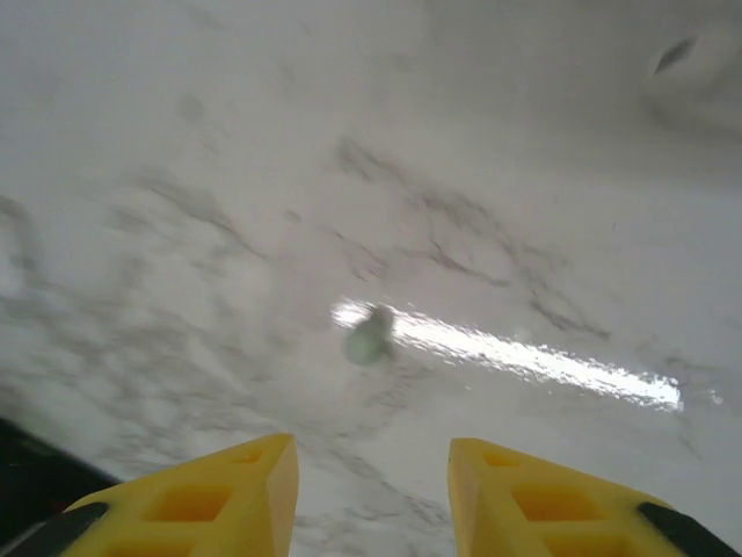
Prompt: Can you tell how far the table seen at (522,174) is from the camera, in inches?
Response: 6.3 inches

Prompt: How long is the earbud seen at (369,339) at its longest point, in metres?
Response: 0.026 metres

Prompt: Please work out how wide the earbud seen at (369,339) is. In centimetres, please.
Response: 1.8 centimetres

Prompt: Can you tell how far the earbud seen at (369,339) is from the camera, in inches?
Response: 8.0 inches

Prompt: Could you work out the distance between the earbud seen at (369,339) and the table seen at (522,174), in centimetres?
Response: 9.4 centimetres

